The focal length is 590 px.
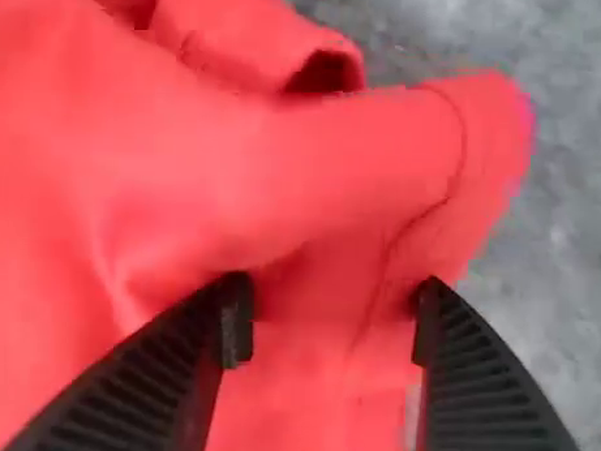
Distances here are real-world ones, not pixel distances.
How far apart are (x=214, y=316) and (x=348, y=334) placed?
31 millimetres

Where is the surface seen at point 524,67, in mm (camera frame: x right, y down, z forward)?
(45, -32, 119)

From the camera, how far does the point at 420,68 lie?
11.8cm

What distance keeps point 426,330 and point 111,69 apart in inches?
2.88

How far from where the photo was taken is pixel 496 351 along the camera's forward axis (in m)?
0.100

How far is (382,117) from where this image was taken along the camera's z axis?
0.100 metres

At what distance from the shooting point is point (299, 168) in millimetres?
97

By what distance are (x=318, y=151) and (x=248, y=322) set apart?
40 mm

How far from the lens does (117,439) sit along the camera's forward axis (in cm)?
8.3

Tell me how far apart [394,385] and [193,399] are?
0.178 feet

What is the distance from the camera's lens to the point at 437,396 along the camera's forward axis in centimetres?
9.3

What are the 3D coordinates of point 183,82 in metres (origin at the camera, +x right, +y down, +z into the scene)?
(-0.020, -0.024, 0.099)

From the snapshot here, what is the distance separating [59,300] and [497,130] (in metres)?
0.092

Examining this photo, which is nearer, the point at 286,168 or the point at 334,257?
the point at 286,168

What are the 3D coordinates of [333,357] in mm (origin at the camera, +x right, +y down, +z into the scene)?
(7, 29, 129)

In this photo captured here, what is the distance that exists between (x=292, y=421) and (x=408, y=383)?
1.08 inches

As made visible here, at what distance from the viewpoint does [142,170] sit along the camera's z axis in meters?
0.105

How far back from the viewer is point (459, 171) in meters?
0.108

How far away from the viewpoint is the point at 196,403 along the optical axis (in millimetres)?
98

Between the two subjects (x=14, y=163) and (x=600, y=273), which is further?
(x=600, y=273)

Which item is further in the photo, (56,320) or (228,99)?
(56,320)
